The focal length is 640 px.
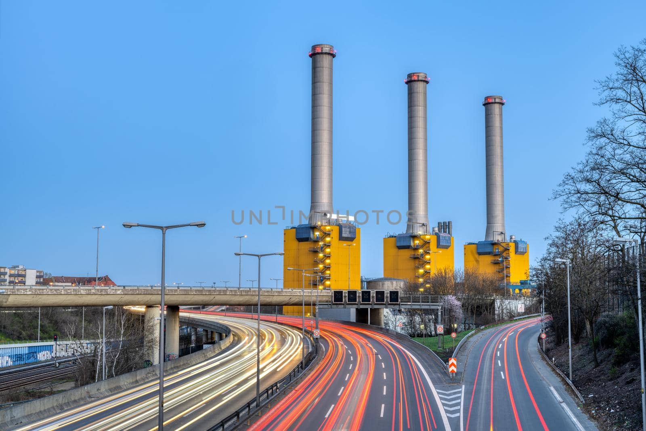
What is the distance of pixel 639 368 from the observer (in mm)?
40531

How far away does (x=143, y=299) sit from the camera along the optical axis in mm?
73188

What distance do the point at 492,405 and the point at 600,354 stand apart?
57.3ft

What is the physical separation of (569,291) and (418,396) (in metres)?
18.9

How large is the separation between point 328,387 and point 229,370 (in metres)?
14.1

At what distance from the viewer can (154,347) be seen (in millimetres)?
77438

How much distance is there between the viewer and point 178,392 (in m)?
46.2

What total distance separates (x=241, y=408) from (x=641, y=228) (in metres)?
22.4

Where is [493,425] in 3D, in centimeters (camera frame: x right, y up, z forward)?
(950, -1172, 3597)

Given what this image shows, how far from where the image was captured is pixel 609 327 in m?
52.5

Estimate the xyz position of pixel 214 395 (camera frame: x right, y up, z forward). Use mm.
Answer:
(-7608, -12685, 45375)

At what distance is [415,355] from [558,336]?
20893 millimetres

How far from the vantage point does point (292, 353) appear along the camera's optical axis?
71.2 metres

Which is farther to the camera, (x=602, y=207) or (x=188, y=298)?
(x=188, y=298)

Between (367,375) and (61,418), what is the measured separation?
25281 mm

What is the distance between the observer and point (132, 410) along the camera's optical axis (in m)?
39.5

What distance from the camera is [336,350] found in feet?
232

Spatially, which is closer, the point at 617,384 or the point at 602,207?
the point at 602,207

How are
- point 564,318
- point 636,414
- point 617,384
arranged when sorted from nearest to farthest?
point 636,414 < point 617,384 < point 564,318

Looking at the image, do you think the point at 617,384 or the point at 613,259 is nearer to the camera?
the point at 613,259

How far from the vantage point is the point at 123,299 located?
71250mm

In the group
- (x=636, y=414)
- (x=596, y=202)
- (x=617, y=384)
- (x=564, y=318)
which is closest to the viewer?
(x=596, y=202)

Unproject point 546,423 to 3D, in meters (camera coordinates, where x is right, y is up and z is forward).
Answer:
(12.48, -11.63, 36.03)
